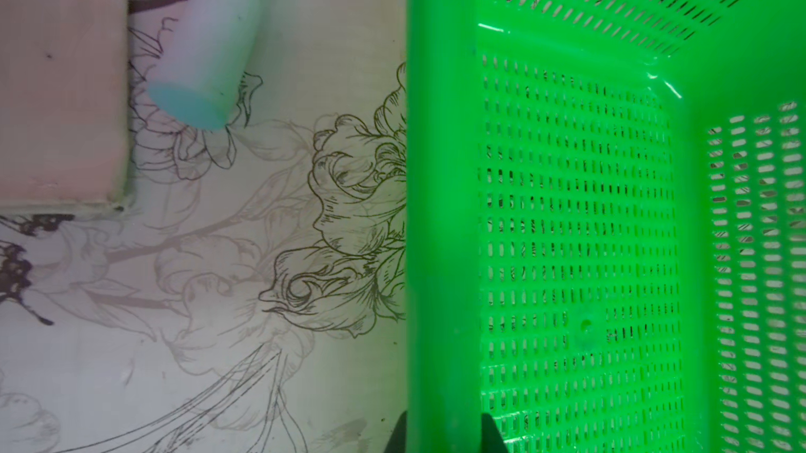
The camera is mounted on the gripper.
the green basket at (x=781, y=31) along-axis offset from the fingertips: 14.5 cm
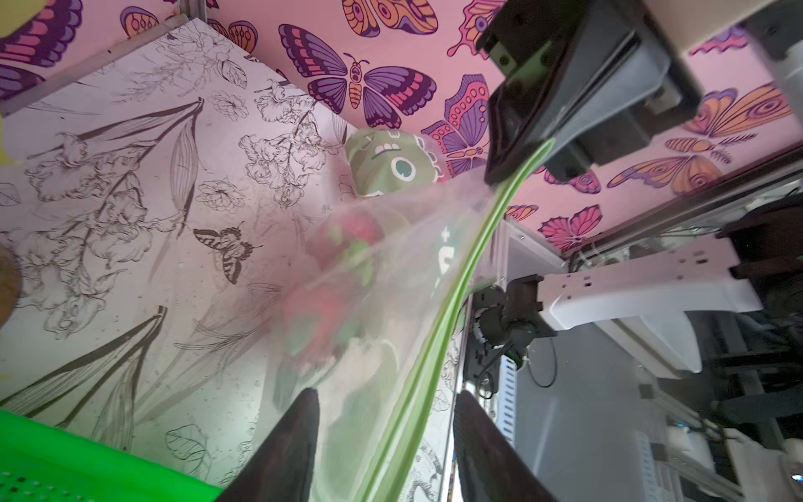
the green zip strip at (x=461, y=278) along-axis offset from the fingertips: 3.4 cm
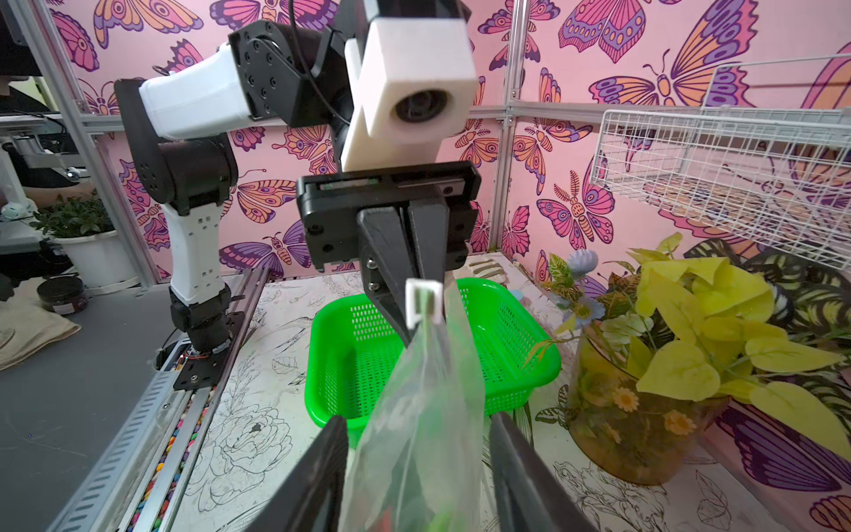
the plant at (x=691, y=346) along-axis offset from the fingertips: 13.3 cm
